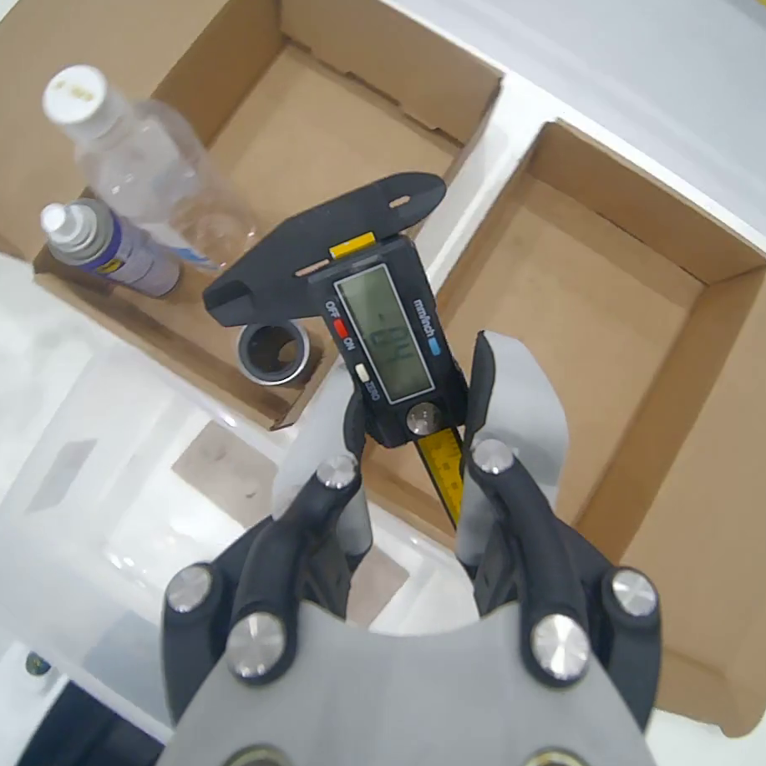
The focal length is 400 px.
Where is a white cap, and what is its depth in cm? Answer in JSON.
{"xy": [81, 103], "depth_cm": 16.2}
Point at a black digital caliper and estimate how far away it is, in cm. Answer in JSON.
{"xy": [341, 262], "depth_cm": 10.5}
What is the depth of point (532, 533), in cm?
7.3
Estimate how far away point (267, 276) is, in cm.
10.9
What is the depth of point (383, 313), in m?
0.108
